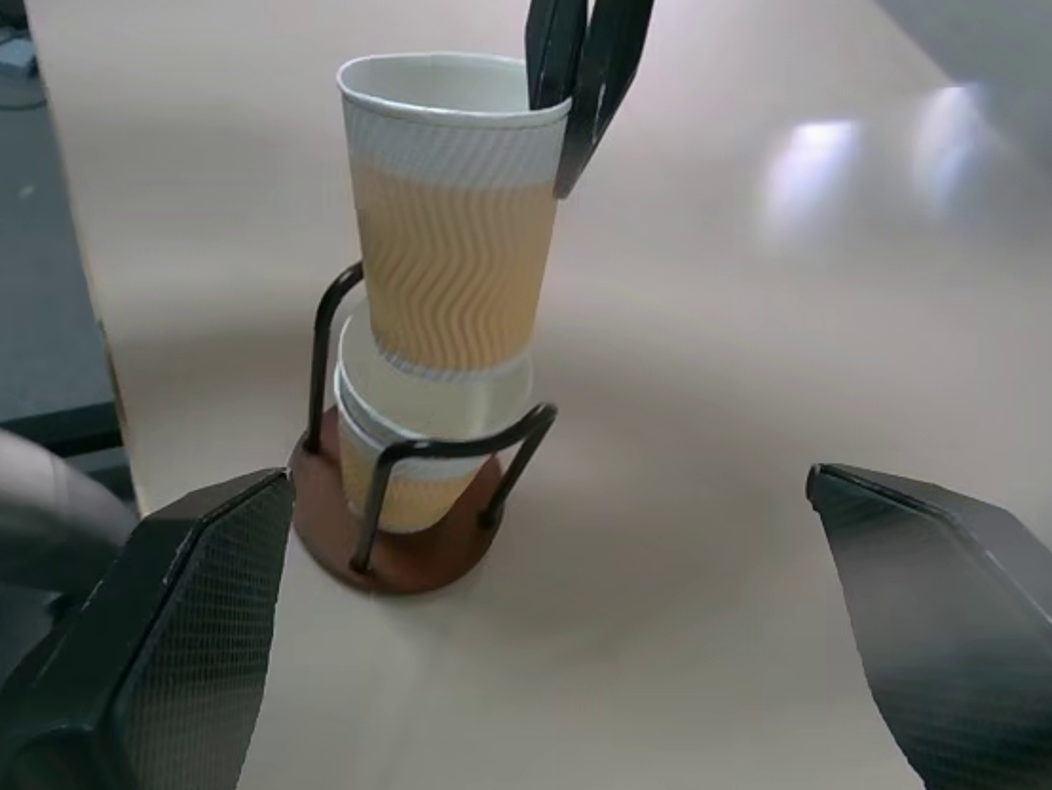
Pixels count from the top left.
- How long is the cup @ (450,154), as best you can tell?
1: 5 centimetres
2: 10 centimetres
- 2: 10 centimetres
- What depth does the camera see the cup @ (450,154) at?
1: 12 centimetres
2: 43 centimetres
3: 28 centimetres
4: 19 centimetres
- 4: 19 centimetres
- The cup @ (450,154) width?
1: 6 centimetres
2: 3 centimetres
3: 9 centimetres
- 1: 6 centimetres
